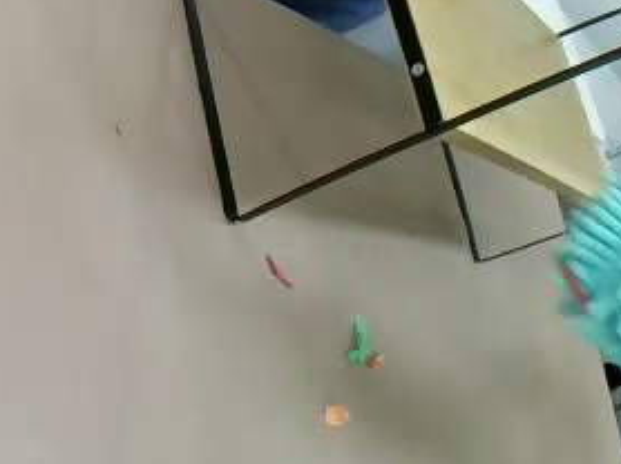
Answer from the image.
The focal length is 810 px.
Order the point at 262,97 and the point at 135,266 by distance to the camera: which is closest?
The point at 135,266.
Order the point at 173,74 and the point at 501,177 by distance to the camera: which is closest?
The point at 173,74.
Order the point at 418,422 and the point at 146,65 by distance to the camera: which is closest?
The point at 146,65.
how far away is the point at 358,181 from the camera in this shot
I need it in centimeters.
About 68.6 centimetres.
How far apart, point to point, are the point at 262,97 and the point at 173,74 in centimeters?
About 9.9 centimetres.
